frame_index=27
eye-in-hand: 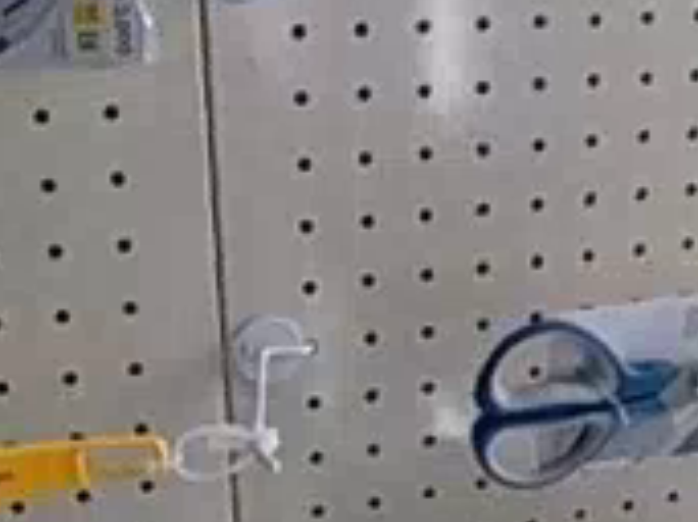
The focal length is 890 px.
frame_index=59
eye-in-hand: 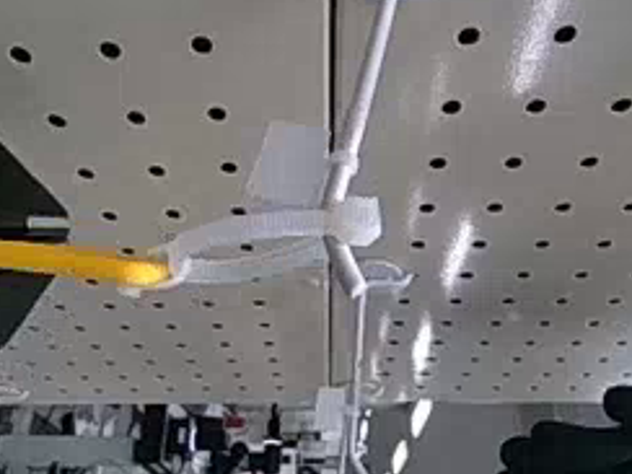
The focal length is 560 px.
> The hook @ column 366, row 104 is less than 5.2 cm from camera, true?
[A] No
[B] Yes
A
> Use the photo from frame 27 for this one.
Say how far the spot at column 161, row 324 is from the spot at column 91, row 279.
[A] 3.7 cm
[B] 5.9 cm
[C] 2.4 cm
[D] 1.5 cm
A
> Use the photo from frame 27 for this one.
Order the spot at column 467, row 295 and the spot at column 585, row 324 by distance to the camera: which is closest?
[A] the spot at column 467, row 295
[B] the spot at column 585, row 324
B
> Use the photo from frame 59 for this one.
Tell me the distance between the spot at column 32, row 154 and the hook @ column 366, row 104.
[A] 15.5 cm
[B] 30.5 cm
A
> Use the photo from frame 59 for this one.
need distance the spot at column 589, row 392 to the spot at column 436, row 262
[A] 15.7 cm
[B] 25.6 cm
B
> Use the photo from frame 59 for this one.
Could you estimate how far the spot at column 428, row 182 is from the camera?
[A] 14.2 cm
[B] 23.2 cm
B
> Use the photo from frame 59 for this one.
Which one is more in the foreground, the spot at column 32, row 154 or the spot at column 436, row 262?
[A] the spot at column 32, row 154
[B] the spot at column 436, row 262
A
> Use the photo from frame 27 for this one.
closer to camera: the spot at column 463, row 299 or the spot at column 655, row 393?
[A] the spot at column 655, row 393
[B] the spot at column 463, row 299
A
